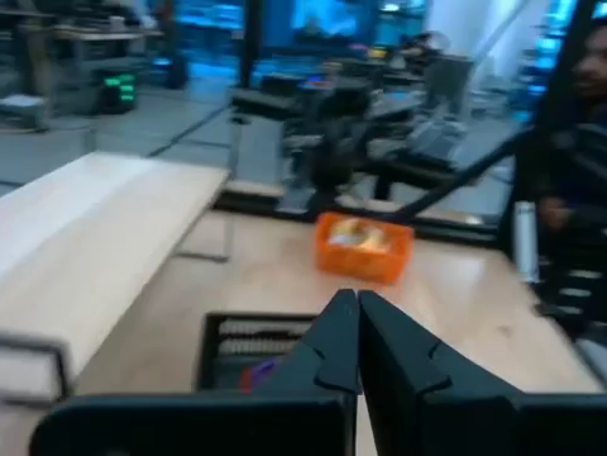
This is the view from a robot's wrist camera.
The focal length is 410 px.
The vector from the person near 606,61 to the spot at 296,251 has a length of 93 centimetres.
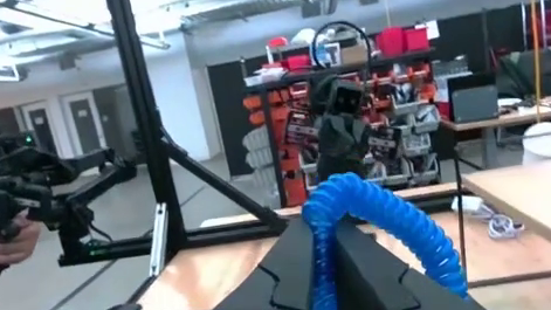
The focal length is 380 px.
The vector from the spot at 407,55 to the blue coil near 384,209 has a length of 229 centimetres.
